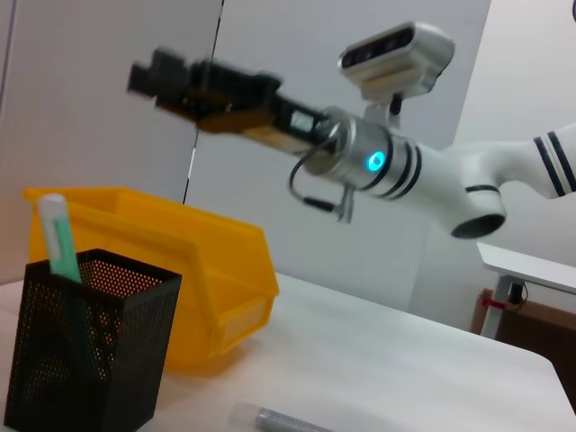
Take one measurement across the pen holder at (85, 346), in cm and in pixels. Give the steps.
Actual size: about 9.7 cm
Edges: (17, 334), (164, 356)
Size in pixels = sqrt((164 - 17)^2 + (356 - 334)^2) = 149 px
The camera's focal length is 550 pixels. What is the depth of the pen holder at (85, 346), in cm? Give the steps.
Distance = focal length * actual size / size in pixels = 550 * 9.7 / 149 = 35.8 cm
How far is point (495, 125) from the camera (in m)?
2.442
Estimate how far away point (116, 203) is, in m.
0.616
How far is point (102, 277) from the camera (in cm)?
40.8
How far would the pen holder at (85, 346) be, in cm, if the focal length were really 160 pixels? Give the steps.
Distance = focal length * actual size / size in pixels = 160 * 9.7 / 149 = 10.4 cm
